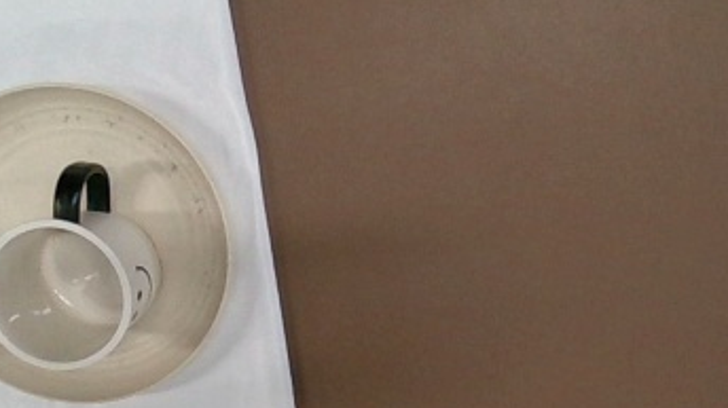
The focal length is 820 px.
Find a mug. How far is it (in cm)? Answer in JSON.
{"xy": [70, 280], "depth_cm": 59.5}
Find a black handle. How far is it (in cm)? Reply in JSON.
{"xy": [79, 178], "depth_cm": 52.2}
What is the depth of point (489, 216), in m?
0.594
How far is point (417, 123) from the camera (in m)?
0.580
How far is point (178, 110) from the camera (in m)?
0.573
